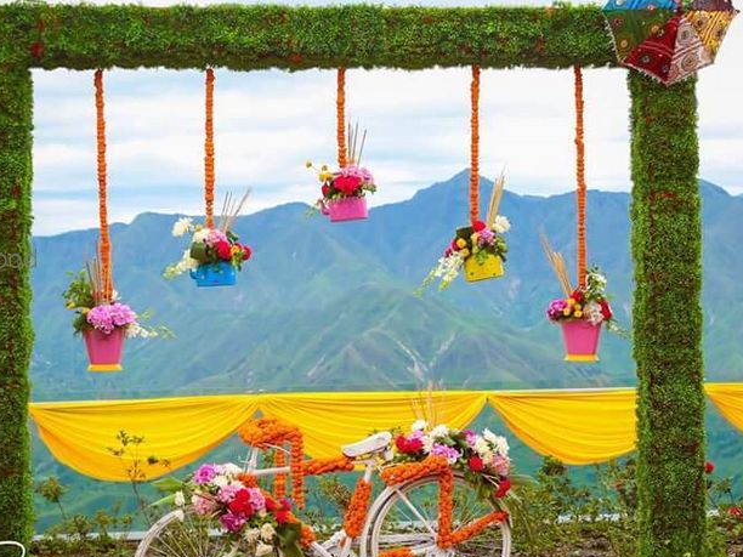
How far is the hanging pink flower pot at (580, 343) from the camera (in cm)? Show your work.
Edges: (580, 319), (580, 362)
Real size: about 23.2 cm
Size in the image = 362 - 319 = 43 px
Focal length: about 1200 px
Depth = focal length * real size / size in the image = 1200 * 23.2 / 43 = 647.4 cm
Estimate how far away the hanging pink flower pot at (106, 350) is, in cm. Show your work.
Edges: (82, 338), (125, 338)
Real size: about 22.1 cm
Size in the image = 125 - 82 = 43 px
Depth = focal length * real size / size in the image = 1200 * 22.1 / 43 = 616.7 cm
